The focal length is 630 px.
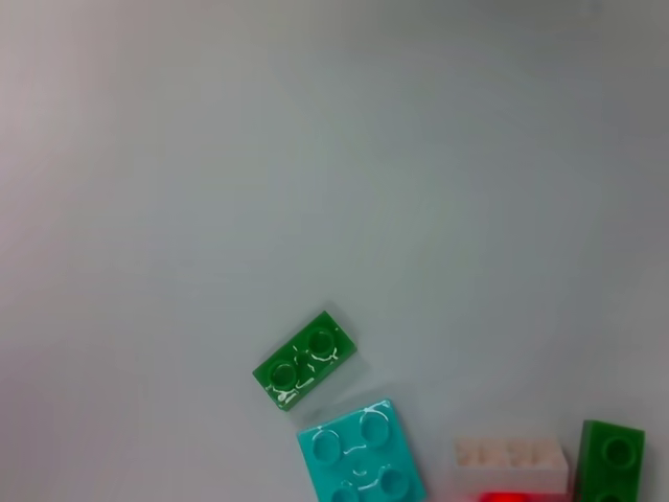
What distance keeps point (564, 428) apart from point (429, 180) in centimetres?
9.2

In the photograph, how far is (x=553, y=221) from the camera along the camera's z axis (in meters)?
0.214

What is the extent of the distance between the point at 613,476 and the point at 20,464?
18.6 centimetres

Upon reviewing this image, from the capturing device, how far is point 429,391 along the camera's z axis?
20.4 centimetres

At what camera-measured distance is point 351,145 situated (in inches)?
9.01

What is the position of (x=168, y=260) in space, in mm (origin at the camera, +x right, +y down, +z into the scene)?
(-61, 2, 225)

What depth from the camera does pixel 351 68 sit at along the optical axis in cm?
23.7

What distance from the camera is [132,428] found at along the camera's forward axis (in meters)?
0.210

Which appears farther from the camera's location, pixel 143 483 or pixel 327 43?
pixel 327 43

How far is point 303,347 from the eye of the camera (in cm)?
20.4

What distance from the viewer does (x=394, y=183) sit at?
22.4 centimetres

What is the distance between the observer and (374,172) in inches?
8.87

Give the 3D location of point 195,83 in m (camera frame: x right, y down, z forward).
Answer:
(-0.055, -0.065, 0.242)

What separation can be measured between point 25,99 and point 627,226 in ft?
0.739

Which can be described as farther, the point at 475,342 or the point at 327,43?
the point at 327,43

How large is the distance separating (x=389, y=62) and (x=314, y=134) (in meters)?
0.039

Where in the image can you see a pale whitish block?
[512, 466]
